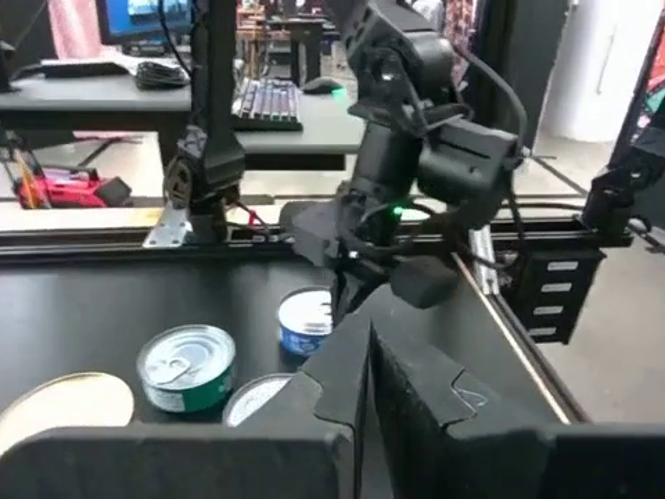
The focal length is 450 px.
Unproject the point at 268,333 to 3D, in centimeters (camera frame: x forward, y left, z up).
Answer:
(49.1, 7.1, -9.2)

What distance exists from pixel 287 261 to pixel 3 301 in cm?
34.6

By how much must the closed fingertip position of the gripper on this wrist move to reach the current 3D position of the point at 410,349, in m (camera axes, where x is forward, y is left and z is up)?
(-0.026, -0.006, 0.001)

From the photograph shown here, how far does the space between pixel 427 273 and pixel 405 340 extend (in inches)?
11.59

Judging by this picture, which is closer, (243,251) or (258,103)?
(243,251)

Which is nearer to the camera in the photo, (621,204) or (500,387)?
(500,387)

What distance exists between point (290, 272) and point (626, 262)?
2.281 metres

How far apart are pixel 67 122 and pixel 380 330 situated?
0.951 meters

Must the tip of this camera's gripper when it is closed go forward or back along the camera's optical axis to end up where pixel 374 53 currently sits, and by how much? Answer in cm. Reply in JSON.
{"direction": "forward", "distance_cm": 23.9}

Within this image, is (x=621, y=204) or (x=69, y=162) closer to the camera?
(x=621, y=204)

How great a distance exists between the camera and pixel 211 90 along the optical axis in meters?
0.511

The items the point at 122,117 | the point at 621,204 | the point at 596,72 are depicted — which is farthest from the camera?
the point at 596,72

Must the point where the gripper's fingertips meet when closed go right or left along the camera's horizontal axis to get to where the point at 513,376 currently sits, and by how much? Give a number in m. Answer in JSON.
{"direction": "right", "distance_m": 0.171}

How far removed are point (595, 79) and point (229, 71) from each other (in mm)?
4069

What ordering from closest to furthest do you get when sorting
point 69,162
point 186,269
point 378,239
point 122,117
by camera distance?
point 378,239
point 186,269
point 122,117
point 69,162

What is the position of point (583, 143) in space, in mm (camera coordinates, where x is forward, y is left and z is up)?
(3945, -2209, 931)

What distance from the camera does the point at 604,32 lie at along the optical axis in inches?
138.55

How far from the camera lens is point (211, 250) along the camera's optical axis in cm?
61.9

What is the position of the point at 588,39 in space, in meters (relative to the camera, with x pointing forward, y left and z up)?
(3.593, -2.047, 1.681)

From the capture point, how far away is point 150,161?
10.264 feet

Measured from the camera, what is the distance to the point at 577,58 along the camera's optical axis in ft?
12.068

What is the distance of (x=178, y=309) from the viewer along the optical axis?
20.50 inches

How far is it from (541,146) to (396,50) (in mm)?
3964

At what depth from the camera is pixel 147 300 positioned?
53.5 cm

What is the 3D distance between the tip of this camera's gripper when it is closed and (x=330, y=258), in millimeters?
272

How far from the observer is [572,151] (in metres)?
3.748

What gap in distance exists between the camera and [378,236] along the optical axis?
1.304ft
